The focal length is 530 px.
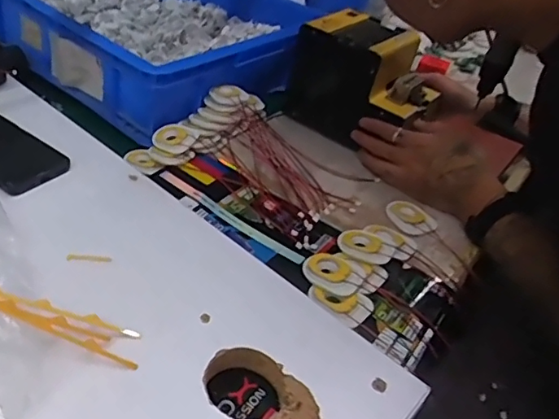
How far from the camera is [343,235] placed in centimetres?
58.4

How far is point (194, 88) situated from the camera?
0.715 metres

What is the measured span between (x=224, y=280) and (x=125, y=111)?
0.336 m

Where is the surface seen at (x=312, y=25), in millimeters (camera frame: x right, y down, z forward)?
(45, -252, 723)

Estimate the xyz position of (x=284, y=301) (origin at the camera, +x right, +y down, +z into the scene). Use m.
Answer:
(0.003, 0.081, 0.476)

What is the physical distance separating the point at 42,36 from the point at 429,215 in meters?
0.602

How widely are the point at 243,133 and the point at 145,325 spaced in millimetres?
335

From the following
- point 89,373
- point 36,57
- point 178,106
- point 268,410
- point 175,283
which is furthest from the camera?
point 36,57

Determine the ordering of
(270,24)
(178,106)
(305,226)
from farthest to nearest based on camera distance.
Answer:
(270,24)
(178,106)
(305,226)

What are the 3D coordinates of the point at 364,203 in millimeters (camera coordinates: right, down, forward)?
(103, -8, 662)

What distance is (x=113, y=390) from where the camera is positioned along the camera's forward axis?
36.6cm

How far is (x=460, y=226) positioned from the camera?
0.656 metres

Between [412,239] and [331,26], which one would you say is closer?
[412,239]

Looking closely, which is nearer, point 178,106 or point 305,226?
point 305,226

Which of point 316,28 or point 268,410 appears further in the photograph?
point 316,28

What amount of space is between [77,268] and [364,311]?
0.264 meters

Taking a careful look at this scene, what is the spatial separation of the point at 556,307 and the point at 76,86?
0.644 metres

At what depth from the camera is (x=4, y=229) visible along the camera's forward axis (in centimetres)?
43.2

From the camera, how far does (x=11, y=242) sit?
42.9 cm

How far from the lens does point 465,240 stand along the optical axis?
2.086 feet

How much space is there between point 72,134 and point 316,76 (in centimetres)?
35.5

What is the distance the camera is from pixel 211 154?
2.167 feet

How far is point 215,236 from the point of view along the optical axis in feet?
1.716
